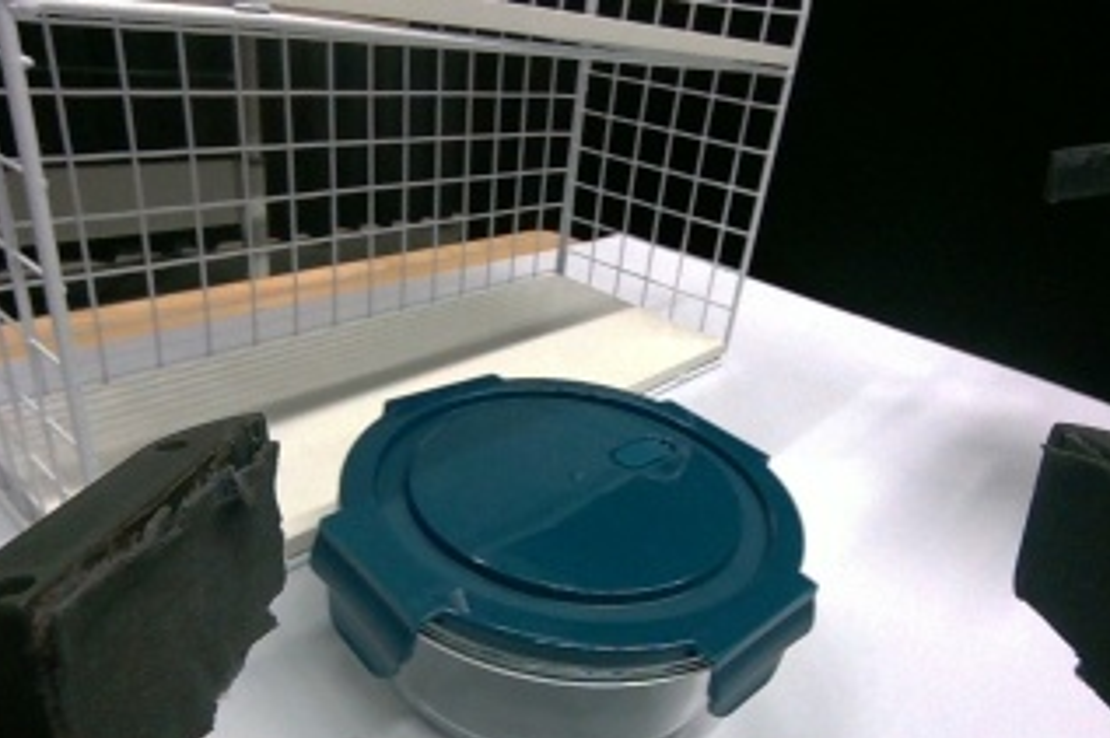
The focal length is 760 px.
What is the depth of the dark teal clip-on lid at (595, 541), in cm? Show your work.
Physical size ≈ 13.6 cm
Edges: (339, 510), (797, 566)
Size in the image = √((797 - 339)² + (566 - 510)²) = 461 px
Depth = focal length · physical size / size in the image = 760 · 13.6 / 461 = 22.4 cm
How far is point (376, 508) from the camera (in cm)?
22.2
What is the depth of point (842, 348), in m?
0.587
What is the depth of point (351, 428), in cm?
35.8
